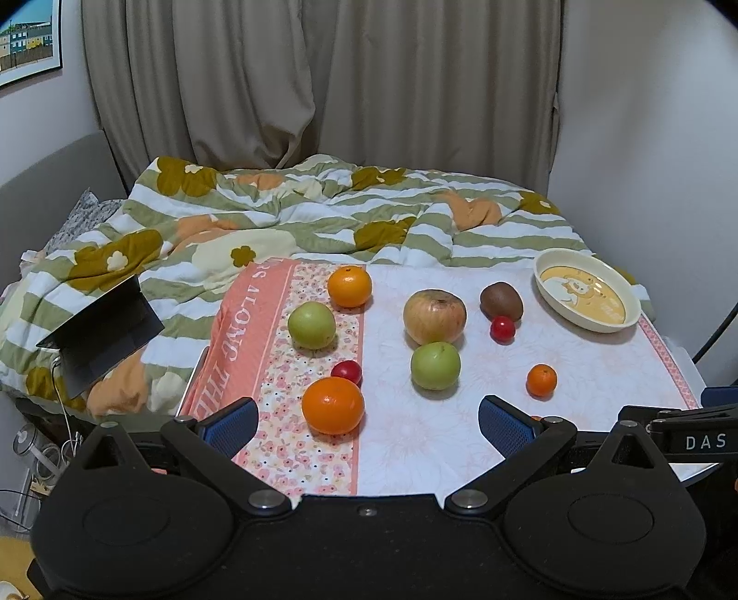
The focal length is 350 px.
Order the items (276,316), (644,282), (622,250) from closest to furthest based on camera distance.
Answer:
1. (276,316)
2. (644,282)
3. (622,250)

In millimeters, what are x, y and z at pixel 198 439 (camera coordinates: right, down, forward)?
(-47, 32, 83)

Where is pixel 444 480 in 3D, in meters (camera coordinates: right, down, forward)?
(0.070, 0.145, 0.288)

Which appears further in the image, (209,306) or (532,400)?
(209,306)

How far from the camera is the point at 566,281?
1.673 feet

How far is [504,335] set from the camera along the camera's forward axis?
0.406m

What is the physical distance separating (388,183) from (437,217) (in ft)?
1.305

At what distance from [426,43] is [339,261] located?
1079 millimetres

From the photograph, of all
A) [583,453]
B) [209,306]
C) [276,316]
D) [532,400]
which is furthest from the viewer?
[209,306]

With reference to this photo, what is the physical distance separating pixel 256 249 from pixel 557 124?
136.1cm

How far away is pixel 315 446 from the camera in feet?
1.031

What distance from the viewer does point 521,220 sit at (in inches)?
41.56

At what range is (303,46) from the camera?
1.013 metres

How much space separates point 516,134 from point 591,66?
553 millimetres

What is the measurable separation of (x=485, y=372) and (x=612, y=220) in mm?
1045

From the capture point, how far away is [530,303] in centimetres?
47.3

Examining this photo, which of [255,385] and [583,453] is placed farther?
[255,385]

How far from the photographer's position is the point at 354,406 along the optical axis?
308 mm

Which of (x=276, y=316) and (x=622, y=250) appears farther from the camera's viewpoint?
(x=622, y=250)

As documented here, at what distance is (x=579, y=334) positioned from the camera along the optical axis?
1.402ft

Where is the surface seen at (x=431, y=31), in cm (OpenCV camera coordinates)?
(26.1, -120.2, 103.2)

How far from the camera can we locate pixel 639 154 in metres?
0.759

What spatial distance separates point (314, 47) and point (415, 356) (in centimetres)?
139.9
